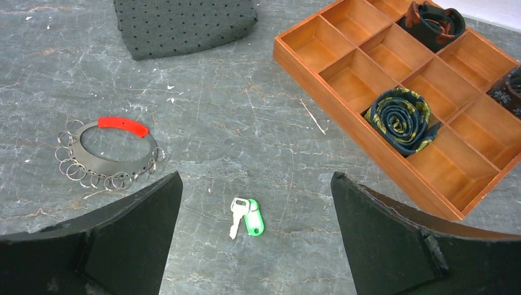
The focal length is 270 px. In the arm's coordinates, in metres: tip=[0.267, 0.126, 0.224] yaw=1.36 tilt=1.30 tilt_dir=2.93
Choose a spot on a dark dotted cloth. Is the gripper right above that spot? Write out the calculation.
Dark dotted cloth: pixel (169, 27)
Going straight down, the gripper lands at: (257, 226)
Offset right in the picture ≈ -0.148 m
Offset up in the picture ≈ 0.320 m
Picture right, in the arm's axes = (cos(yaw), sin(yaw)) = (cos(1.36), sin(1.36)) = (0.209, 0.978)
Picture up, in the arm's axes = (-sin(yaw), cos(yaw)) = (-0.978, 0.209)
Move = offset right · picture right + offset up · picture up = -0.148 · (0.209, 0.978) + 0.320 · (-0.978, 0.209) = (-0.344, -0.078) m
Goal = tip + move = (0.267, 0.126) + (-0.344, -0.078) = (-0.077, 0.048) m
Length of the move = √((-0.344)² + (-0.078)²) = 0.353 m
Lined up (within 0.02 m)? 0.353 ≥ 0.02, so no
